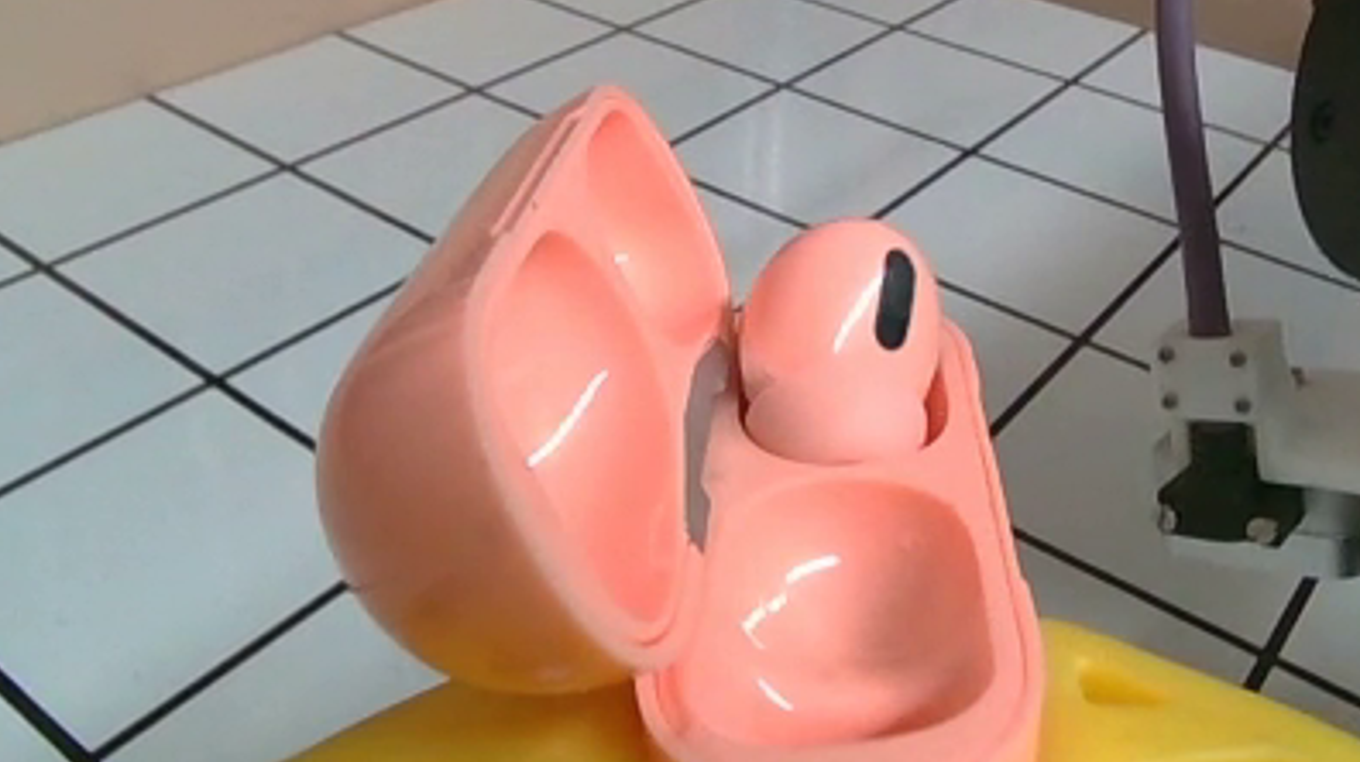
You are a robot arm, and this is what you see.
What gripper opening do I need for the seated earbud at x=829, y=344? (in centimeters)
Edge to edge, the seated earbud at x=829, y=344 spans 1.5 centimeters.
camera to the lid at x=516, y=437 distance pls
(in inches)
The range from the camera to the lid at x=516, y=437 is 2.5 inches.
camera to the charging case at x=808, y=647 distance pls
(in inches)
Relative to the camera, the charging case at x=808, y=647 sits at a depth of 3.0 inches.
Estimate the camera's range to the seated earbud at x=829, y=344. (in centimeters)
The seated earbud at x=829, y=344 has a depth from the camera of 9.5 centimeters.
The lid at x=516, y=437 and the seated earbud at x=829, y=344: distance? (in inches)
Between the lid at x=516, y=437 and the seated earbud at x=829, y=344, the distance is 1.4 inches.
